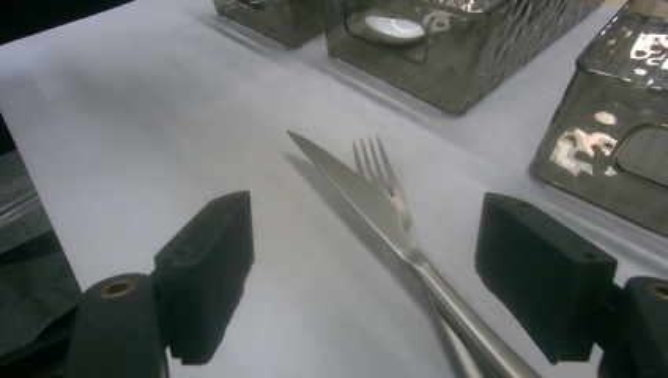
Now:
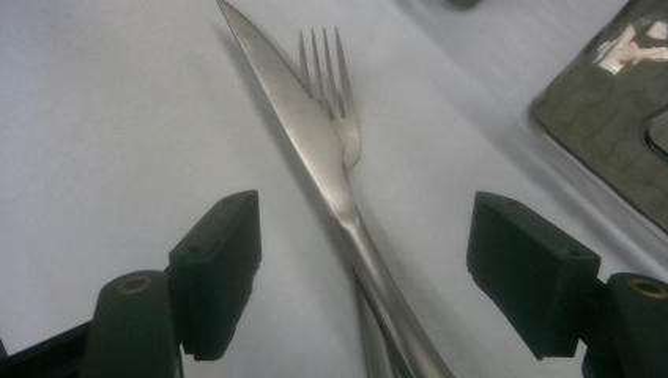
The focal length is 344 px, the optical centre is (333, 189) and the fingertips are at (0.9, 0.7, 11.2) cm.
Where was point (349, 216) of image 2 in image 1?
[417, 260]
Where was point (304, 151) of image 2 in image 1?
[371, 218]
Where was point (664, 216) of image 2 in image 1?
[665, 227]
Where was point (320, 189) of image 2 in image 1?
[389, 243]
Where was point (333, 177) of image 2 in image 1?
[397, 232]
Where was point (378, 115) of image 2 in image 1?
[418, 192]
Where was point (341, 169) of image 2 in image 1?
[401, 227]
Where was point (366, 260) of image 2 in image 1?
[440, 292]
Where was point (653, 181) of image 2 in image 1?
[645, 201]
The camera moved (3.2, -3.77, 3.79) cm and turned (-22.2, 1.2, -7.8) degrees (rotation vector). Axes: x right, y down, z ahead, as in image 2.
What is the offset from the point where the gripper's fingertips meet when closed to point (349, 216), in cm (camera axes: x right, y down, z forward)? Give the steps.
Match in image 1: (417, 260)
Lens distortion: small
Corrected for the turn = (417, 260) rotated by (22.2, -1.2, 7.8) degrees = (407, 136)
Shift in y = 136 - 216 = -80 px
Pixels from centre = 136 - 189 = -53 px
Depth = (focal length · move down - pixels from centre · move ahead) / shift = (344 · (-3.77) - (-53) · 3.79) / (-80) = (-1296.88 - (-200.87)) / (-80) = -1096.01 / (-80) = 13.7 cm
Right of the camera = (x - centre x) · depth / focal length = (349 - 333) · 13.7 / 344 = 0.6 cm
Down from the camera = (y - centre y) · depth / focal length = (216 - 189) · 13.7 / 344 = 1.1 cm
From the fingertips = (right, down, depth) - fingertips = (0.6, 1.1, 13.7) - (0.9, 0.7, 11.2) = (-0.3, 0.4, 2.5) cm
If I closed now, would that point be between the fingertips? no
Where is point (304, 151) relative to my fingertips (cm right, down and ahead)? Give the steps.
Match in image 1: (371, 218)
Lens distortion: small
Corrected for the turn = (371, 218) rotated by (22.2, -1.2, 7.8) degrees = (370, 87)
Shift in x = 370 - 304 = 66 px
Pixels from centre = 370 - 333 = 37 px
Depth = (focal length · move right - pixels from centre · move ahead) / shift = (344 · 3.2 - 37 · 3.79) / 66 = (1100.8 - 140.23) / 66 = 960.57 / 66 = 14.6 cm
Right of the camera = (x - centre x) · depth / focal length = (304 - 333) · 14.6 / 344 = -1.2 cm
Down from the camera = (y - centre y) · depth / focal length = (151 - 189) · 14.6 / 344 = -1.6 cm
From the fingertips = (right, down, depth) - fingertips = (-1.2, -1.6, 14.6) - (0.9, 0.7, 11.2) = (-2.1, -2.3, 3.4) cm
If I closed now, would that point be between the fingertips? no
